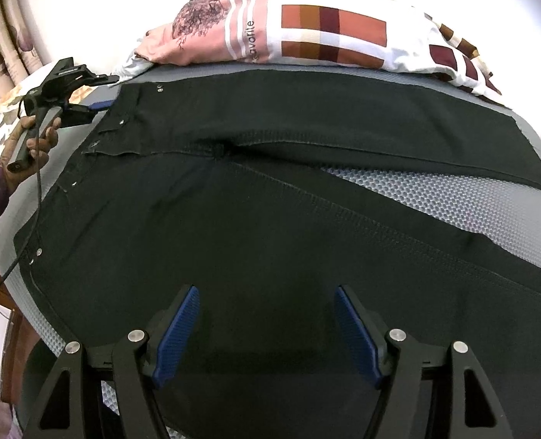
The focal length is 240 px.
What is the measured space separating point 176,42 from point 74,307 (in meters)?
0.476

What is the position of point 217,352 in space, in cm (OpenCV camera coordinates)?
(-3.1, 7.9, 12.3)

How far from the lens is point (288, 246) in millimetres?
158

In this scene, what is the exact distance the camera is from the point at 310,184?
0.186 m

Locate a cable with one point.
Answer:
[39,183]

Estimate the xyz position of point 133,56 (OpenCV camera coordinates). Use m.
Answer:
(-0.330, -0.404, 0.405)

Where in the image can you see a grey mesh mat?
[413, 191]

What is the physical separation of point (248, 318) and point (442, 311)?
0.132 meters

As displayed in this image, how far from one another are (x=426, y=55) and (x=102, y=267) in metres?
0.544

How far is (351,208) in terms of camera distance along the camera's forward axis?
17.2 centimetres

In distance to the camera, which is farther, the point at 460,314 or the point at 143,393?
the point at 460,314

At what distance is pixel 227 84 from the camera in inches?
11.73

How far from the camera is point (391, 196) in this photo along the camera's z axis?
18.2 centimetres

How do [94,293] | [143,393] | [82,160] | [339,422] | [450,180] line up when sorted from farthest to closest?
[82,160], [450,180], [94,293], [339,422], [143,393]

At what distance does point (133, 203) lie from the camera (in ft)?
0.605

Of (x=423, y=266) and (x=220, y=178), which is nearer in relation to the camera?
(x=423, y=266)

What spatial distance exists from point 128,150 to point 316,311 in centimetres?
25.3

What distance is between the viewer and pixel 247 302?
13.9cm

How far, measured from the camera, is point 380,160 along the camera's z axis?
0.653 feet
